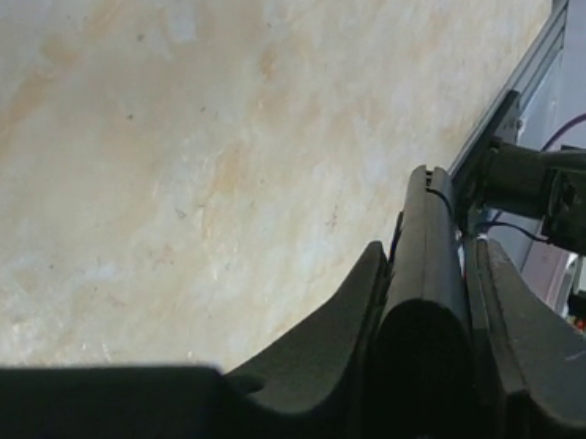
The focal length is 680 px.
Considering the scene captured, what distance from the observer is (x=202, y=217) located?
285 millimetres

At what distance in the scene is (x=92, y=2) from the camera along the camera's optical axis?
208mm

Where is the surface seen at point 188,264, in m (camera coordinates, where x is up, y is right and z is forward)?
(-0.017, -0.039, 0.286)

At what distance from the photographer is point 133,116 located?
23.6 centimetres

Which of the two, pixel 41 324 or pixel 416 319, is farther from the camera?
pixel 41 324

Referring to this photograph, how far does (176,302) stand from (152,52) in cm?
10.2

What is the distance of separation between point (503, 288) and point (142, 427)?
8.4 centimetres

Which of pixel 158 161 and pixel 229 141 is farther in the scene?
pixel 229 141

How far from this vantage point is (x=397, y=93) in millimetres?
414

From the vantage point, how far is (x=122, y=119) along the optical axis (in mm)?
233

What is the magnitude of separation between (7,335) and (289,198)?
149mm

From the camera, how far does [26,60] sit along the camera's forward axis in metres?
0.20

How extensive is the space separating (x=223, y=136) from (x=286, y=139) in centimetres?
4.8

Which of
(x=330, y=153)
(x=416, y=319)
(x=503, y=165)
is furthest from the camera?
(x=503, y=165)

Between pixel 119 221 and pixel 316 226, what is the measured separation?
0.14 metres

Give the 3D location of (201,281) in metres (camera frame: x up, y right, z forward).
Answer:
(-0.025, -0.036, 0.297)

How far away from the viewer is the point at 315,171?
354mm

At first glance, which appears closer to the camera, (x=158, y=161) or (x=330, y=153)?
(x=158, y=161)

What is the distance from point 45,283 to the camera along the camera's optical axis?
0.23 meters

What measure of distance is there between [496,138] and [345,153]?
280mm

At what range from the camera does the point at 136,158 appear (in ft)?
0.80

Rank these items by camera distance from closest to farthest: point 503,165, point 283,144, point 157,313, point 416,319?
1. point 416,319
2. point 157,313
3. point 283,144
4. point 503,165

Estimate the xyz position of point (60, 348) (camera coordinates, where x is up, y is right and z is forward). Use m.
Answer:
(-0.040, -0.072, 0.241)
